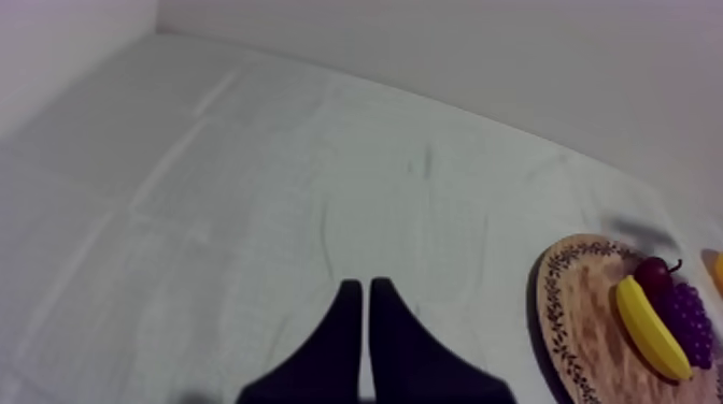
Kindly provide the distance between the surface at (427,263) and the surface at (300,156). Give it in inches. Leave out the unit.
7

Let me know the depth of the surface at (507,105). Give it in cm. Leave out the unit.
65

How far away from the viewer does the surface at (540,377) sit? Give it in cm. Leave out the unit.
32

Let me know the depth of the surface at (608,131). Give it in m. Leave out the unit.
0.65

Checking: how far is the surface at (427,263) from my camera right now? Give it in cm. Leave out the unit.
39

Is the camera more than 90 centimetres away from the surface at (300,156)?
no

